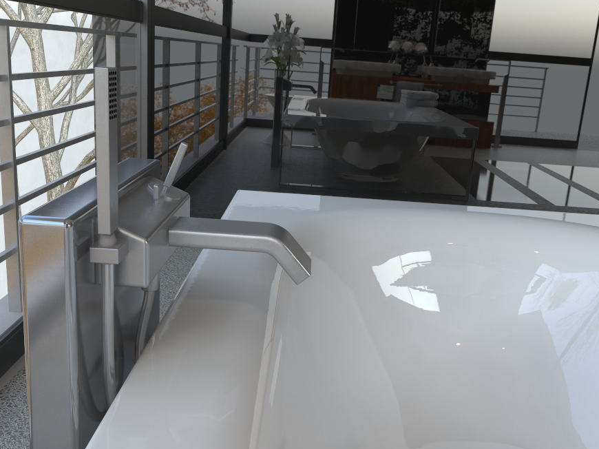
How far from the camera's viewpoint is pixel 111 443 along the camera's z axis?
64 cm

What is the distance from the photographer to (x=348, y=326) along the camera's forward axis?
1.51 m

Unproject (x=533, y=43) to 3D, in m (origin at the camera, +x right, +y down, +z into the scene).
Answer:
(1.09, -0.84, 2.79)

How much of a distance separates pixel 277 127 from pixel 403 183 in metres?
0.68

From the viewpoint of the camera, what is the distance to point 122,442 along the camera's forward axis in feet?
2.13

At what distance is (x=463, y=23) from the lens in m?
2.78

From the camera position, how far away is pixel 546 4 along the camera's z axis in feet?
9.00

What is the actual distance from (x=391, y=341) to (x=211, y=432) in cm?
97

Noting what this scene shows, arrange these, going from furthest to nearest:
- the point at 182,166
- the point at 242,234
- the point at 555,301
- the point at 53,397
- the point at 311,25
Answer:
the point at 182,166, the point at 311,25, the point at 555,301, the point at 242,234, the point at 53,397

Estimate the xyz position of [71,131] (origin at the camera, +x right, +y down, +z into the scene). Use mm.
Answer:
(-1224, -498, 3296)

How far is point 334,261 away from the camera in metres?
1.53

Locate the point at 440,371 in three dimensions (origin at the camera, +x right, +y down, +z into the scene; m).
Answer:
(0.37, 0.38, 1.60)

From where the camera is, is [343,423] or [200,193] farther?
[200,193]

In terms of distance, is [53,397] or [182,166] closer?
[53,397]

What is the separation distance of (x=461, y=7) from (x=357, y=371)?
1.96m

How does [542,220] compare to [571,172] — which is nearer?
[542,220]

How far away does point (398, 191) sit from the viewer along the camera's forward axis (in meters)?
3.00

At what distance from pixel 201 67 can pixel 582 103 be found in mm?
1813

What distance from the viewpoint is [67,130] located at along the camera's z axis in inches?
450

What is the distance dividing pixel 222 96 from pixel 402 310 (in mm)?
1657

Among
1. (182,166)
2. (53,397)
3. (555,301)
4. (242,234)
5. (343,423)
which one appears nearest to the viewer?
(53,397)

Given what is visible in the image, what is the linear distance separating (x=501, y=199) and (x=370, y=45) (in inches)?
39.0

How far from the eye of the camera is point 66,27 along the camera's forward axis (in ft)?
15.1
